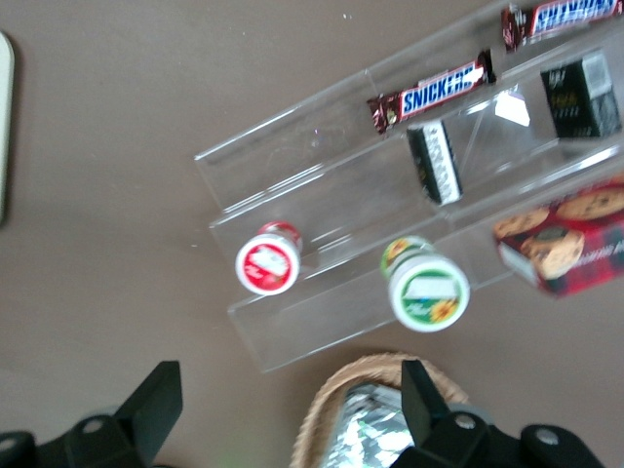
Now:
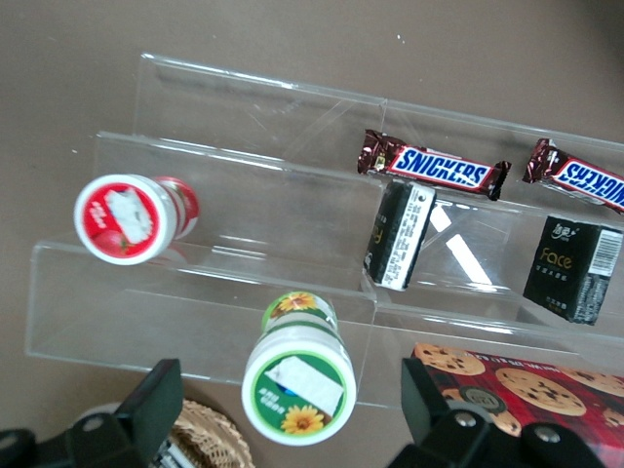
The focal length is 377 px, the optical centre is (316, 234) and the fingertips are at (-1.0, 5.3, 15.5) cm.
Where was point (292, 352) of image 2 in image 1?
[411, 277]
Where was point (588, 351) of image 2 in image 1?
out of view
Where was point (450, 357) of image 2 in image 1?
[520, 221]
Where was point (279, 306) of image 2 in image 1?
[387, 258]
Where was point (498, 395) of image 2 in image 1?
[562, 225]
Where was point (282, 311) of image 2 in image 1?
[391, 260]
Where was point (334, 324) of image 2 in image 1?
[430, 246]
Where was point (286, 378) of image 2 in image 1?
[417, 293]
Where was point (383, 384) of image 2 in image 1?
[489, 264]
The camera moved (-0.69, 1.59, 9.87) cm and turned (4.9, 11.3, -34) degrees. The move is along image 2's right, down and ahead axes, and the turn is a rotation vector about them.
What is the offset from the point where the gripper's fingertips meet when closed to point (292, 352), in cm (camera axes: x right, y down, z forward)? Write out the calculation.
In image 1: (411, 277)
Lens distortion: small
Without the rotation = (411, 277) rotated by (-4.9, -11.3, 34) degrees = (291, 332)
Disparity in y = 332 - 352 = -20 px
Pixels from centre = 332 - 234 = 98 px
Depth = (focal length * move down - pixels from centre * move ahead) / disparity = (377 * 1.59 - 98 * 9.87) / (-20) = (599.43 - 967.26) / (-20) = -367.83 / (-20) = 18.4 cm
Right of the camera = (x - centre x) * depth / focal length = (292 - 316) * 18.4 / 377 = -1.2 cm
Down from the camera = (y - centre y) * depth / focal length = (352 - 234) * 18.4 / 377 = 5.8 cm
Offset = (right, down, depth) - fingertips = (-1.2, 5.8, 18.4) - (-1.0, 5.3, 15.5) = (-0.2, 0.5, 2.9) cm
Between the fingers? no
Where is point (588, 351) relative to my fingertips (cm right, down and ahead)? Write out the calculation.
In image 1: out of view, so can't triangulate
Depth by eye ≈ 29.5 cm
Right of the camera ≈ 21.6 cm
Down from the camera ≈ 9.3 cm
Offset = (right, down, depth) - fingertips = (21.6, 9.3, 29.5) - (-1.0, 5.3, 15.5) = (22.6, 4.0, 14.0) cm
Between the fingers? no
